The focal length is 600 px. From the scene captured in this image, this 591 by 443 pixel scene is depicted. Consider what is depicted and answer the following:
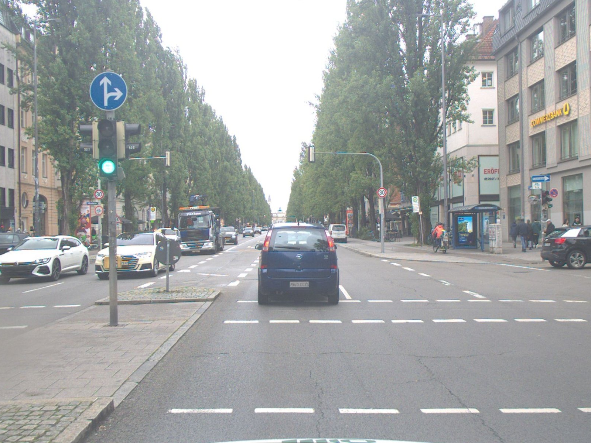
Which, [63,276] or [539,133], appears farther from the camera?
[539,133]

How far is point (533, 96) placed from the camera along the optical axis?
4224cm

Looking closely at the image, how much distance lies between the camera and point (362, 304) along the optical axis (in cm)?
1238

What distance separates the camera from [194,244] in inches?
1431

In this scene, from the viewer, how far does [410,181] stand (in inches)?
1817

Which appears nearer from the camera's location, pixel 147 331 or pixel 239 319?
pixel 147 331

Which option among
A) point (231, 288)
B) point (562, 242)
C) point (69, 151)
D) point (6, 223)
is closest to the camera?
point (231, 288)

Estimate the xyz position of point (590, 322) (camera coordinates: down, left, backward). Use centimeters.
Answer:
(160, -489, -989)

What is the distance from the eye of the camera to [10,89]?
5172 cm

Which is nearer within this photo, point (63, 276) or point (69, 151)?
point (63, 276)

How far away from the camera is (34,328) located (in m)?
9.91

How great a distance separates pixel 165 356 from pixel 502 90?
45316 mm

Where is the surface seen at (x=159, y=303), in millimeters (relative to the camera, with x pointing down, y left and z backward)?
(1632, 2854, -12524)

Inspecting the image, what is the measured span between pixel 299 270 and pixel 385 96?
3340cm

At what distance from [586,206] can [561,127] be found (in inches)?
221

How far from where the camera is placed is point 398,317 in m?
10.4

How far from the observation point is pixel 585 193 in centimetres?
3498

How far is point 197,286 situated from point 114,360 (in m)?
9.25

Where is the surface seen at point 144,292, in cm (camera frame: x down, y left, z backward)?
(164, 365, -1449)

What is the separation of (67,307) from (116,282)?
5776 mm

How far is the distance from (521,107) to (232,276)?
3163cm

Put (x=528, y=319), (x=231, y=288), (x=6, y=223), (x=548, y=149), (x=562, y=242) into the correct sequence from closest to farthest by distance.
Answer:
1. (x=528, y=319)
2. (x=231, y=288)
3. (x=562, y=242)
4. (x=548, y=149)
5. (x=6, y=223)

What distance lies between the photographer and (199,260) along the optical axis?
105ft
